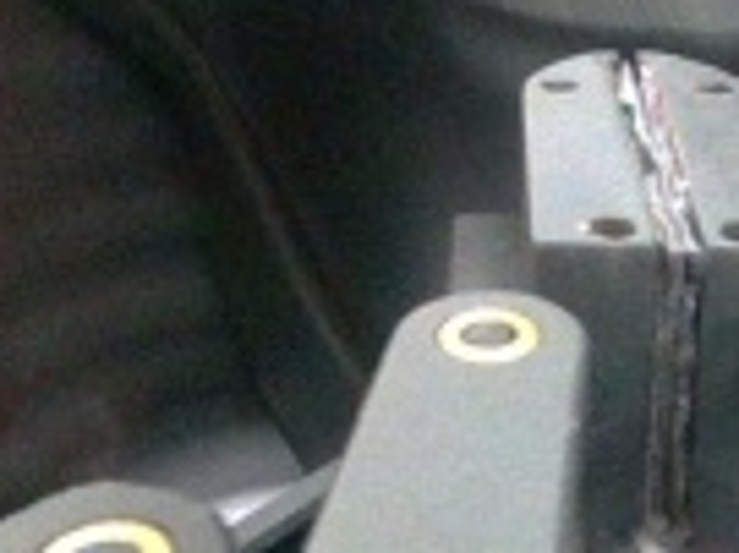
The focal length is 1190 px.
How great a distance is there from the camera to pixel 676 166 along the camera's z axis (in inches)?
3.77

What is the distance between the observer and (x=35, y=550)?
0.214ft

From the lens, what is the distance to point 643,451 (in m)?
0.090

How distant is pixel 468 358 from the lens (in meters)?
0.077

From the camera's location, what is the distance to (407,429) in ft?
0.232

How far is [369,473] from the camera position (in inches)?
2.66

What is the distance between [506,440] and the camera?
0.069 m

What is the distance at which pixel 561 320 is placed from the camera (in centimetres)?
8.0
